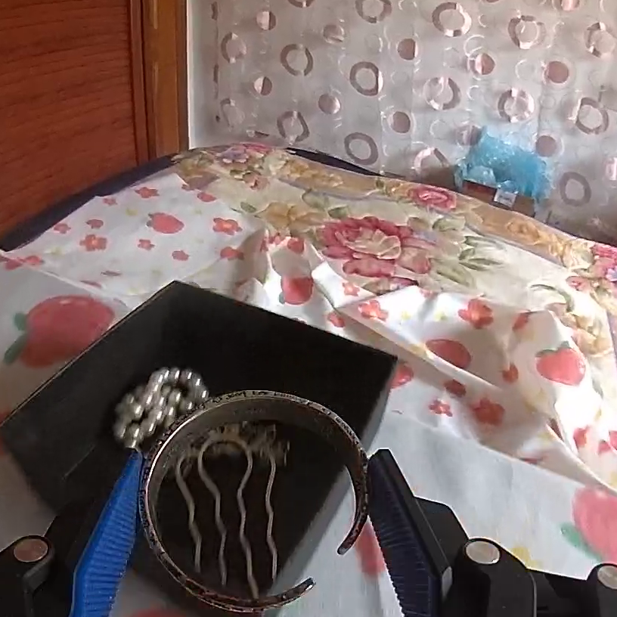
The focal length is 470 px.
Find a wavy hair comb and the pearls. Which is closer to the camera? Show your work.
Wavy hair comb: pixel (221, 520), depth ≈ 19.6 cm
Pearls: pixel (156, 402), depth ≈ 22.8 cm
Compare the depths: 19.6 < 22.8
Closer to the camera: wavy hair comb
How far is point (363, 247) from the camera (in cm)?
97.4
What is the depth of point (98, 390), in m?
0.218
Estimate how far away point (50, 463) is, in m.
0.199
